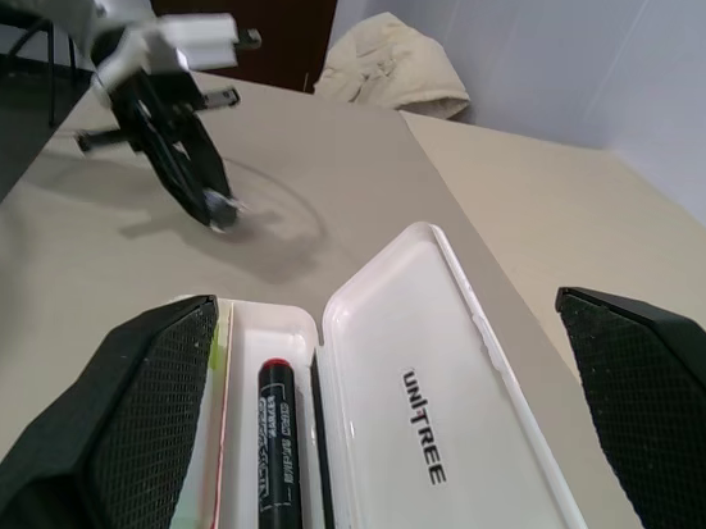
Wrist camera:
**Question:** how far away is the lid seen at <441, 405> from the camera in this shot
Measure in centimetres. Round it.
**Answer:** 20 cm

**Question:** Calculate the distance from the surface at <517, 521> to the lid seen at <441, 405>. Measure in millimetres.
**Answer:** 52 mm

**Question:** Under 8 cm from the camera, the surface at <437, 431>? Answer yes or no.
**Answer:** No

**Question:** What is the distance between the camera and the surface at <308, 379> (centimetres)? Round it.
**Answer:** 28 cm

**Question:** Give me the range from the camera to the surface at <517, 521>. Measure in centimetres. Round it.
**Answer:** 15 cm

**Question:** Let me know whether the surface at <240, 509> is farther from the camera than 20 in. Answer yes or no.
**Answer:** No

